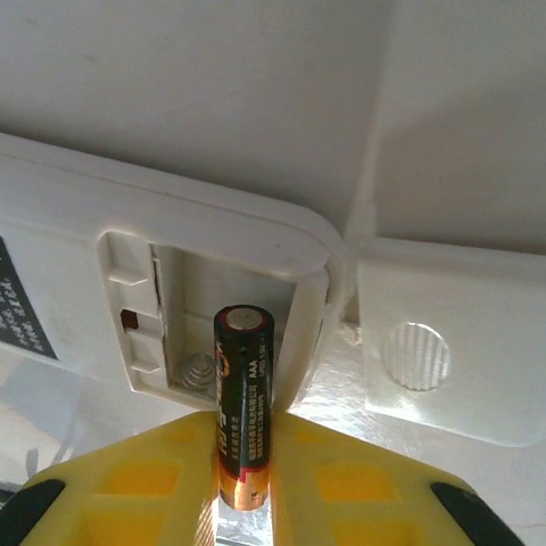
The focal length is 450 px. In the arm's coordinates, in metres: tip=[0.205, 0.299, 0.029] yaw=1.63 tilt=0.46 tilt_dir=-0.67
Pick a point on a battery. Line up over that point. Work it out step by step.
Battery: pixel (243, 327)
Going straight down, the gripper lands at: (246, 432)
Offset right in the picture: about -0.001 m
Offset up in the picture: about 0.033 m
Picture right, in the arm's axes = (cos(yaw), sin(yaw)) = (cos(1.63), sin(1.63)) = (-0.059, 0.998)
Picture up, in the arm's axes = (-sin(yaw), cos(yaw)) = (-0.998, -0.059)
Move = offset right * picture right + offset up * picture up = -0.001 * (-0.059, 0.998) + 0.033 * (-0.998, -0.059) = (-0.033, -0.003) m
New position = tip + move = (0.205, 0.299) + (-0.033, -0.003) = (0.172, 0.296) m
Length of the move = sqrt((-0.033)^2 + (-0.003)^2) = 0.033 m
Lined up before moving (within 0.02 m)? 0.033 >= 0.02, so no
